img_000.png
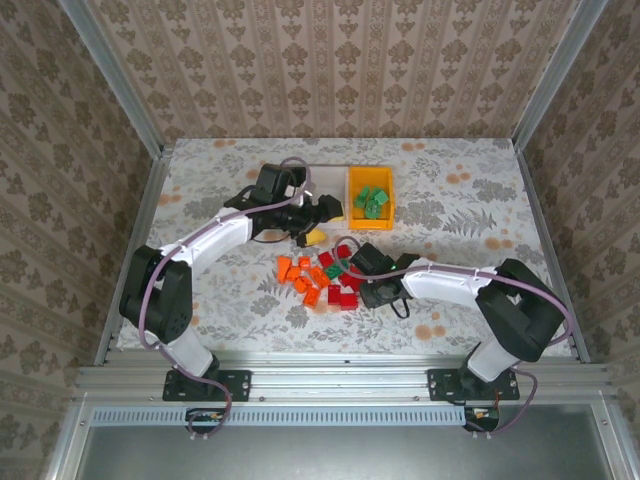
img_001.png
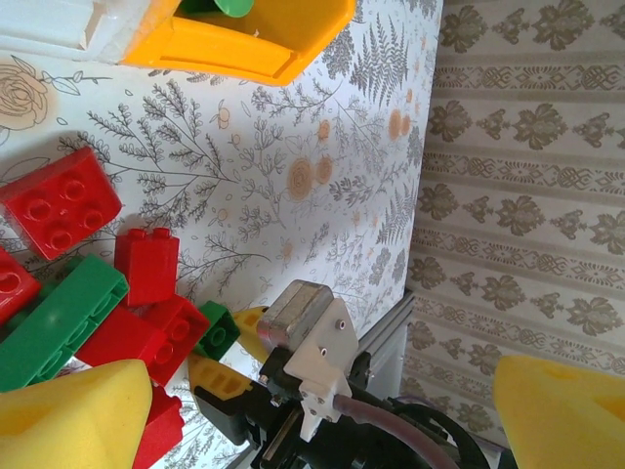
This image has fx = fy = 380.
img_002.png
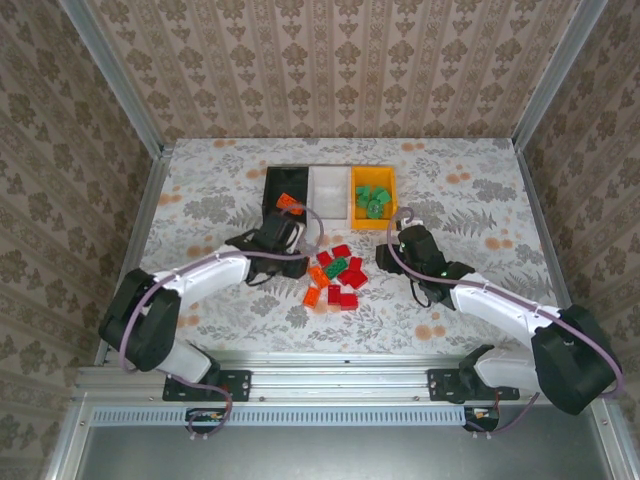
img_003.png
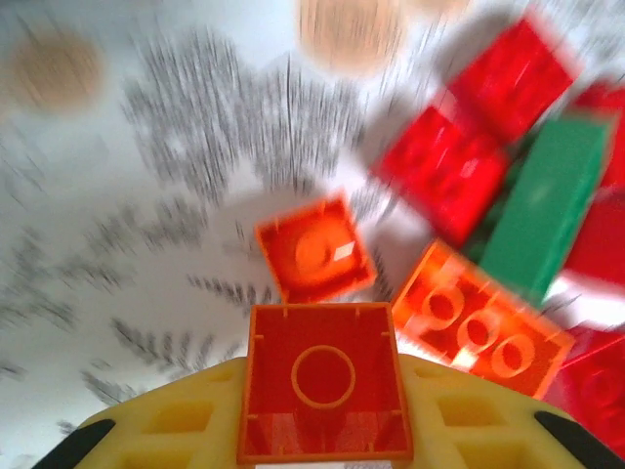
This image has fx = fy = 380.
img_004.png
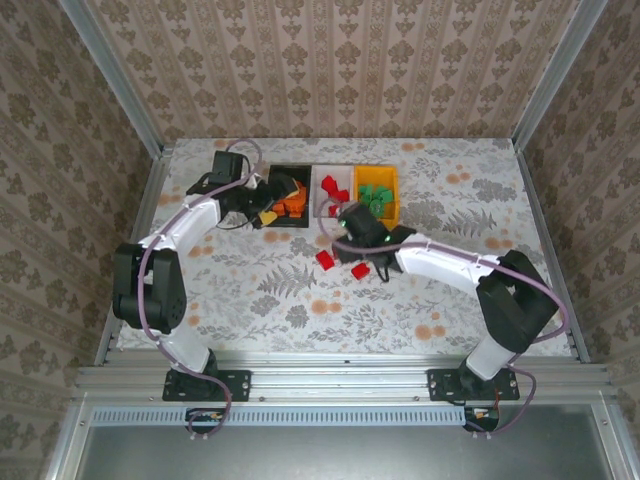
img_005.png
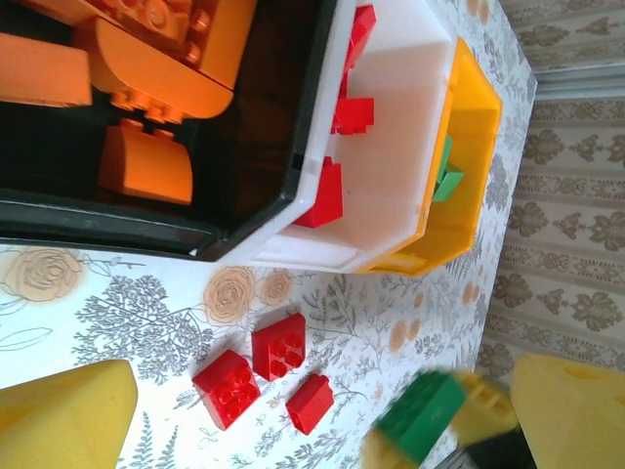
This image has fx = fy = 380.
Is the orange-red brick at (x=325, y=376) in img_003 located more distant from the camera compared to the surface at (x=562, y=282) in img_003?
nope
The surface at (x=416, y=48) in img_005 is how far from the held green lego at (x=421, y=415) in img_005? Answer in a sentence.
It comes to 241 millimeters.
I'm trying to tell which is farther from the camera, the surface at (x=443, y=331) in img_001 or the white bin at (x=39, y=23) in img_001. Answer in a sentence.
I'd go with the surface at (x=443, y=331) in img_001.
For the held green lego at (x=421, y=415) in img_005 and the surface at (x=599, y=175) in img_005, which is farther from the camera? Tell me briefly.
Looks like the surface at (x=599, y=175) in img_005.
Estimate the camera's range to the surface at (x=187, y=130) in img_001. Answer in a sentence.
That's 235 millimeters.
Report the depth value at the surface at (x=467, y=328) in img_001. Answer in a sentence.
The depth is 716 millimeters.
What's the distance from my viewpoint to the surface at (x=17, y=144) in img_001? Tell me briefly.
163 millimeters.
